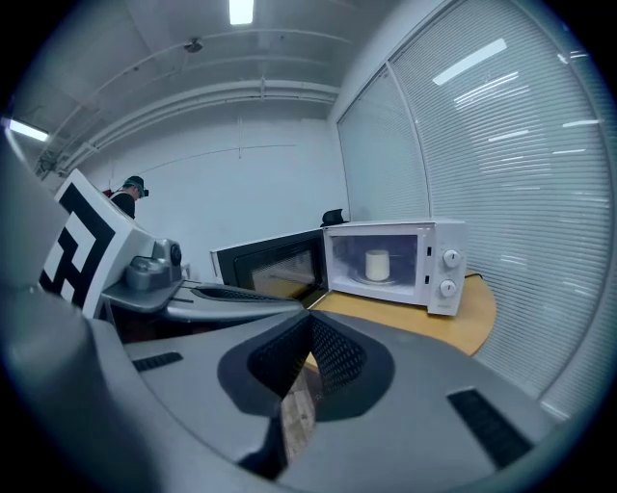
Input: Judging from the image, how far is the spot at pixel x=362, y=190 from the cup at pixel x=377, y=264? Reply in plain English.
Output: The actual distance between the spot at pixel x=362, y=190 and the cup at pixel x=377, y=264 is close to 4.6 ft.
Input: Distance, the spot at pixel x=362, y=175 to the spot at pixel x=292, y=175? Reply in plain English.
Output: Measured in 3D, the distance from the spot at pixel x=362, y=175 to the spot at pixel x=292, y=175 is 3.2 ft.
Input: How far off is the cup at pixel x=377, y=264 from whoever took this picture? Reply in plain English.
Output: The camera is separated from the cup at pixel x=377, y=264 by 1.6 ft.
Input: Depth reading at the spot at pixel x=280, y=252? Reply in plain English.
Output: The range from the camera to the spot at pixel x=280, y=252 is 1.2 ft.
Input: I'd like the distance from the camera to the spot at pixel x=292, y=182. Reply in plain English.
Output: The distance from the camera to the spot at pixel x=292, y=182 comes out to 6.6 ft.
Input: Is the spot at pixel x=362, y=175 or the spot at pixel x=292, y=175 the nearer one? Reply in plain English.
Output: Comparing how far the spot at pixel x=362, y=175 and the spot at pixel x=292, y=175 are from the camera, the nearer is the spot at pixel x=362, y=175.
